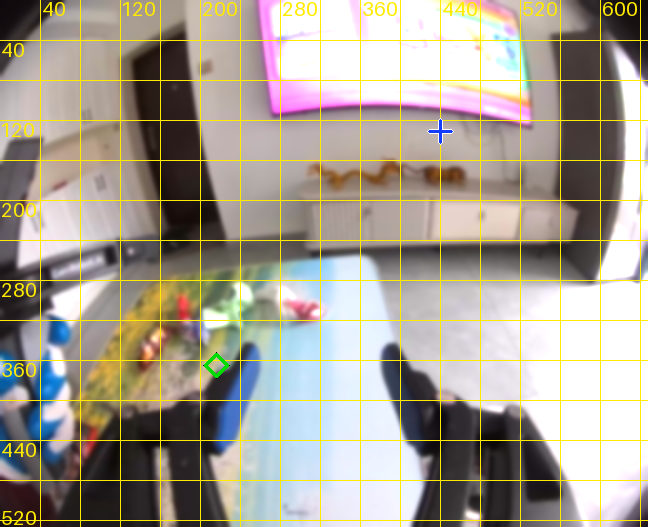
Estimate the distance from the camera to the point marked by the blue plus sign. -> 121.1 cm
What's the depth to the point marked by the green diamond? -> 34.0 cm
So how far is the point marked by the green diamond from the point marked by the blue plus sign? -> 151.0 cm
